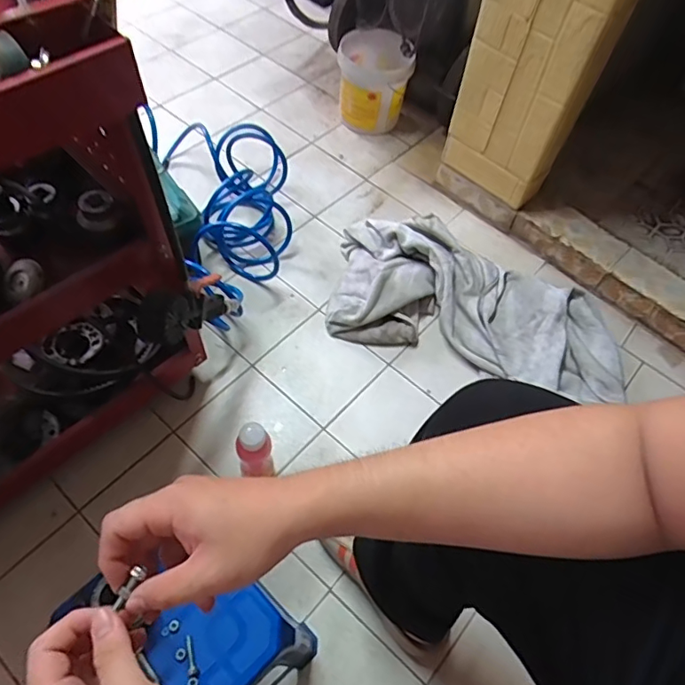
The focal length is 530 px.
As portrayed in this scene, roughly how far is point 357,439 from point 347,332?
0.24 meters

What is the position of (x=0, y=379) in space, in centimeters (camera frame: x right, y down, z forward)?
(-68.3, 7.4, 105.6)

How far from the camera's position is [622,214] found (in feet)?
4.61

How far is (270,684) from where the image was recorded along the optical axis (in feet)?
2.62

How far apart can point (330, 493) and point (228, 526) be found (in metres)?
0.07

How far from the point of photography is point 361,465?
367 millimetres

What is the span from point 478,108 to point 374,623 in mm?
1095

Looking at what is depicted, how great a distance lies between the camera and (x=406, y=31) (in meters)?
1.44

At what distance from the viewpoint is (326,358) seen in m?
1.12

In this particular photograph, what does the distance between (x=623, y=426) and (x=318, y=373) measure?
778 mm

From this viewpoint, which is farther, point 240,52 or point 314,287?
point 240,52

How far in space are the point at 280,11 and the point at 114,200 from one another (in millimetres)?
1467

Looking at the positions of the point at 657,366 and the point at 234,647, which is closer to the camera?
the point at 234,647

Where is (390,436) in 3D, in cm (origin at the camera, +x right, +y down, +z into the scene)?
(9.6, 18.7, 104.8)

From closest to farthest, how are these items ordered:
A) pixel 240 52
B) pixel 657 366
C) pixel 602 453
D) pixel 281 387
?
1. pixel 602 453
2. pixel 281 387
3. pixel 657 366
4. pixel 240 52

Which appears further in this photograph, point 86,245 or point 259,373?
point 259,373

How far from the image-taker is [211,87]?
1.62 meters

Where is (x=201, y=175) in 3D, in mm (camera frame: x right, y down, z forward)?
(-379, -451, 1426)

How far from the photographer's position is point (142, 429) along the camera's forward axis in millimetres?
1005

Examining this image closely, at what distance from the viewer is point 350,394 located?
1075 millimetres

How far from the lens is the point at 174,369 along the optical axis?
1055 millimetres

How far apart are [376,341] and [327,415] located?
0.20m

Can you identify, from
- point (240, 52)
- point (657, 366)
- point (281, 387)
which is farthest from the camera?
point (240, 52)
